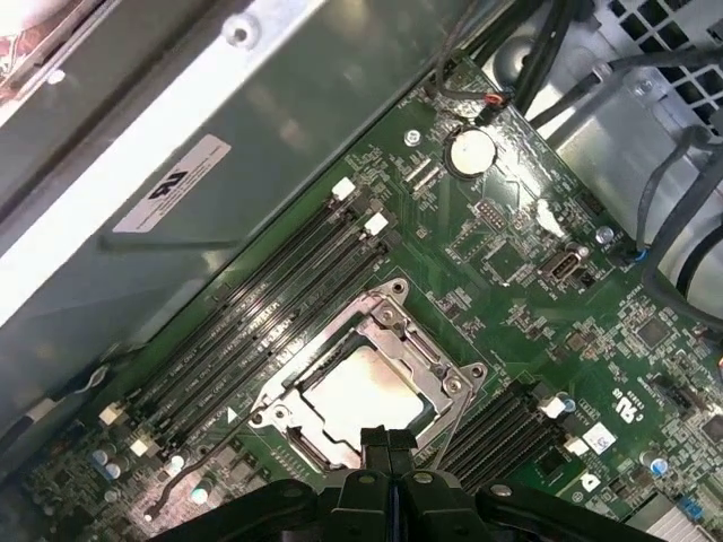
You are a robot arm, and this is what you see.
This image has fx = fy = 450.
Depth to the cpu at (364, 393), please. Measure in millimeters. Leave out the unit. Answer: 211
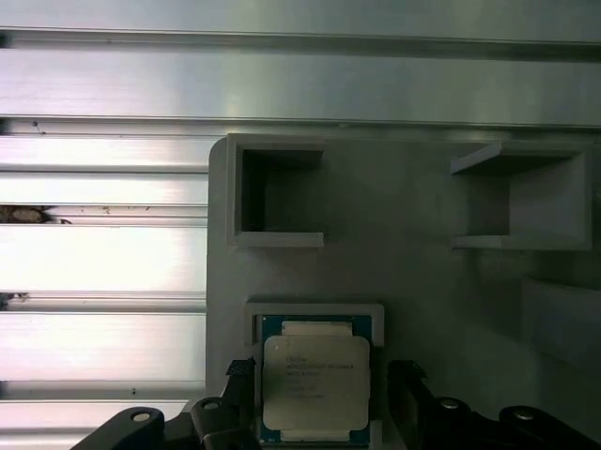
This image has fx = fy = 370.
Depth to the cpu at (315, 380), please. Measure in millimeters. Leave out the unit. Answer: 148
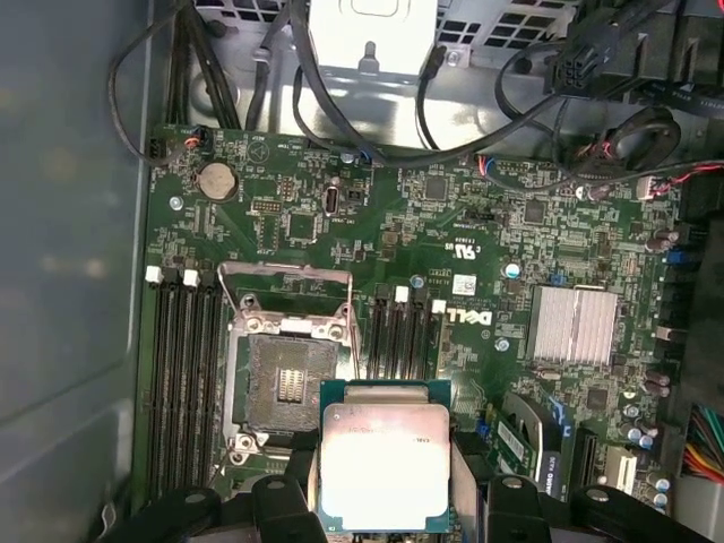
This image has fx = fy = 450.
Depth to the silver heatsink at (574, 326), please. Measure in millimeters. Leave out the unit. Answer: 253
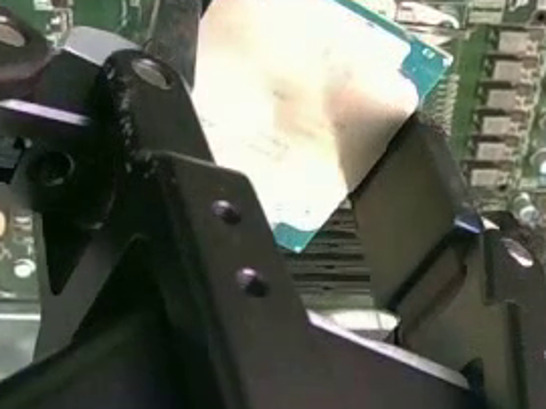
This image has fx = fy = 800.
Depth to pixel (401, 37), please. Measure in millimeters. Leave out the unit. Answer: 142
